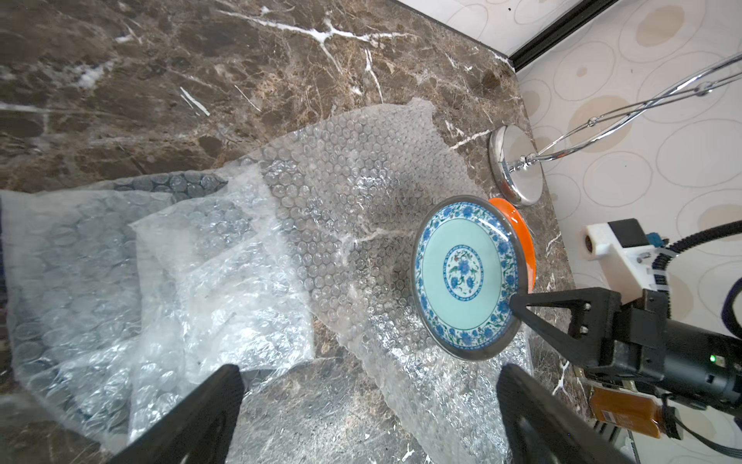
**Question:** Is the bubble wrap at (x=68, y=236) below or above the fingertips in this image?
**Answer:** The bubble wrap at (x=68, y=236) appears above the fingertips in the image.

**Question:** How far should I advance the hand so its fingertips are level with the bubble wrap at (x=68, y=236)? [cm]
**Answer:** 5.9 centimeters forward.

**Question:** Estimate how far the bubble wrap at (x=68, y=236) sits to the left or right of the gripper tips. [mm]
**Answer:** Roughly 158 millimeters left.

